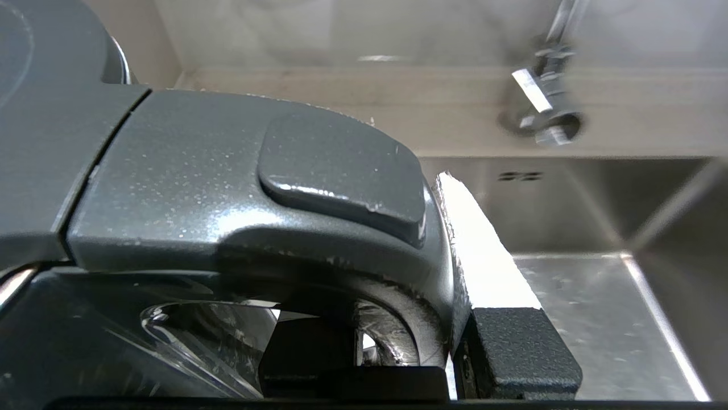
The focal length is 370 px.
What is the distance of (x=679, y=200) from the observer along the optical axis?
1.589ft

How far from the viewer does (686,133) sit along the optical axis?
0.46 metres

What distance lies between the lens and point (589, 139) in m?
0.46

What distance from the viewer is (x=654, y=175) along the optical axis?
466 mm

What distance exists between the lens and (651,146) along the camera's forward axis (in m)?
0.45
